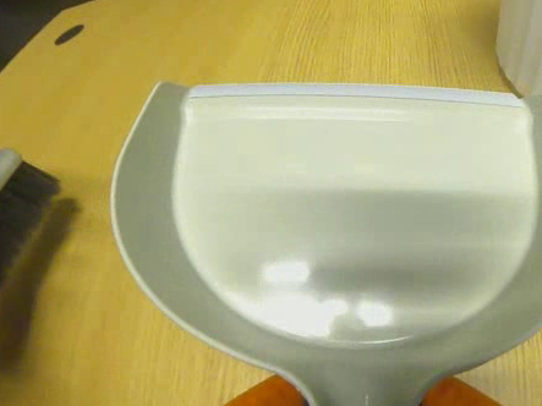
> Find the difference in distance from the camera, the spot at pixel (189, 384) versus the spot at pixel (508, 199).
The spot at pixel (189, 384) is farther by 0.040 m.
> Find the difference in distance from the camera, the spot at pixel (398, 34) versus the spot at pixel (368, 236).
The spot at pixel (398, 34) is farther by 0.143 m.
> Find the difference in distance from the camera, the spot at pixel (204, 7) versus the spot at pixel (154, 229).
The spot at pixel (204, 7) is farther by 0.249 m.
> What's the camera depth reading for the empty grey plastic dustpan at pixel (355, 220)?
I'd estimate 0.159 m.
> What depth would a depth sensor at the camera report for the spot at pixel (504, 256)?
0.141 m.
> How distant is the empty grey plastic dustpan at pixel (355, 220) from the spot at pixel (154, 229)?
Close to 0.083 m.
> Compute the norm of the vector from the spot at pixel (508, 199) to the spot at pixel (398, 34).
~0.224 m
